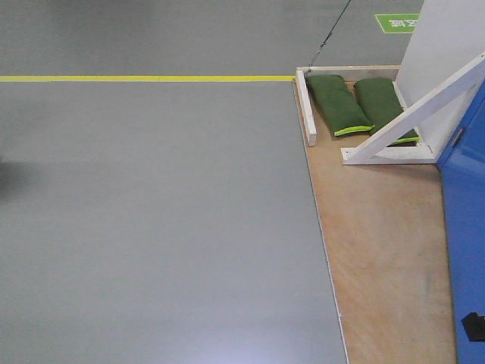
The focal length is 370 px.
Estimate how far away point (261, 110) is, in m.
1.995
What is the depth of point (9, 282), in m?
1.357
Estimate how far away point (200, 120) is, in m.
1.957
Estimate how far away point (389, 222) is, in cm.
152.5
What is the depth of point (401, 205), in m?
1.576
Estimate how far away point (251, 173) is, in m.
1.705
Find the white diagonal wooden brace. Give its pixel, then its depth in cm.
(387, 134), 158.0 cm
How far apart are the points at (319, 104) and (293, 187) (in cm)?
53.7
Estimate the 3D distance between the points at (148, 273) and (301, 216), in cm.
64.7
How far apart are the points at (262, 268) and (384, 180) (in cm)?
70.7
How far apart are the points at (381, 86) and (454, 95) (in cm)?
56.2
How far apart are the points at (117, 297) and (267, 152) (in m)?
0.915
